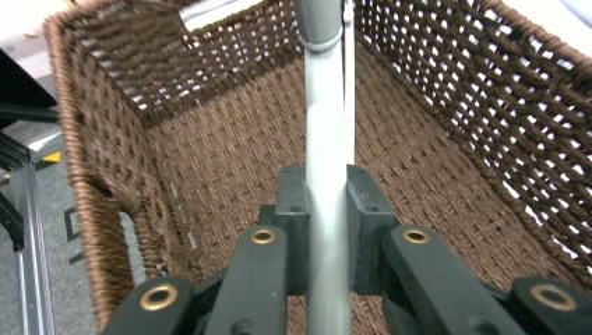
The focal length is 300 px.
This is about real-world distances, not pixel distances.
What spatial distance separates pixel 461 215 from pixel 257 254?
0.222 meters

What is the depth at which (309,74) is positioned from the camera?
0.349 feet

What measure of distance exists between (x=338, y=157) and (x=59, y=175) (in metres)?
1.086

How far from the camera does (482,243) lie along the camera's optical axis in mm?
226

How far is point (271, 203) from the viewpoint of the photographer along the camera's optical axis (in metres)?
0.257

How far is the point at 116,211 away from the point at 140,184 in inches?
1.71

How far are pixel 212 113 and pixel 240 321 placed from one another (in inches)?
11.07

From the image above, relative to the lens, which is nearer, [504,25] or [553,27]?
[504,25]

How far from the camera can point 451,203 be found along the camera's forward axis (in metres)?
0.242

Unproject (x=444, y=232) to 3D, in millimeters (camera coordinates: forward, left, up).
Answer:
(232, -114, -50)

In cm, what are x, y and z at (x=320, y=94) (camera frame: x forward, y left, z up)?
(10.2, -0.8, 2.5)

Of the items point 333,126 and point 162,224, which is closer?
point 333,126

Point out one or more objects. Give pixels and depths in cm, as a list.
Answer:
- wicker basket (105,201): 16.6 cm

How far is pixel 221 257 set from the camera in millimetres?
240

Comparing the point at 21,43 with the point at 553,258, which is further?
the point at 21,43

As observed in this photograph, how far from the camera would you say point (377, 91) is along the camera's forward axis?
301 mm

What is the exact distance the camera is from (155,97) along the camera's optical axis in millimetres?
296

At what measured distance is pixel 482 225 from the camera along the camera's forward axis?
232mm
